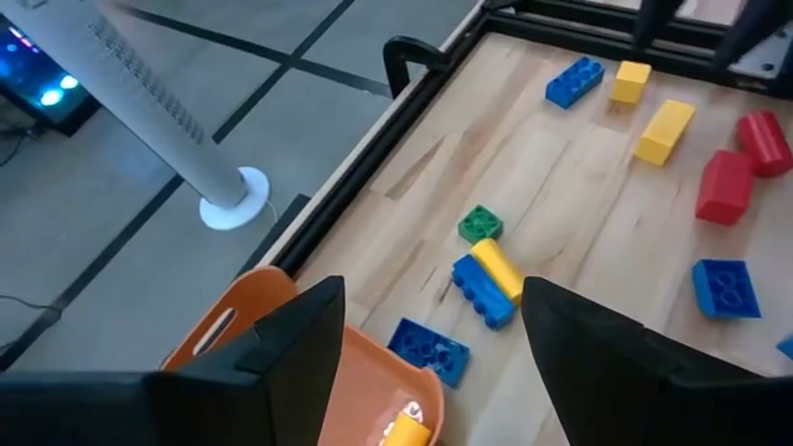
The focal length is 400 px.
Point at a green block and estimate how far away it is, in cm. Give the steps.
Pixel: (480, 227)
Opposite edges: (467, 240), (493, 214)
Size in the image = √((493 - 467)² + (240 - 214)²) = 37 px
Actual size ≈ 3.5 cm
Depth = focal length × actual size / size in the image = 400 × 3.5 / 37 = 37.8 cm
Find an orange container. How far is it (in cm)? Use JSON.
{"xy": [378, 384], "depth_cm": 35.0}
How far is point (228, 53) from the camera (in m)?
2.173
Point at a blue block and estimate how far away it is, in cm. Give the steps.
Pixel: (423, 346)
Opposite edges: (394, 334), (464, 369)
Size in the image = √((464 - 394)² + (369 - 334)²) = 78 px
Actual size ≈ 6.6 cm
Depth = focal length × actual size / size in the image = 400 × 6.6 / 78 = 33.8 cm
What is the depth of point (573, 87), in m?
0.459
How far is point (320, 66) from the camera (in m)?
1.964
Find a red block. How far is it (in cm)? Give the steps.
Pixel: (725, 186)
Opposite edges: (719, 223), (732, 153)
Size in the image = √((732 - 719)² + (223 - 153)²) = 71 px
Actual size ≈ 6.7 cm
Depth = focal length × actual size / size in the image = 400 × 6.7 / 71 = 37.7 cm
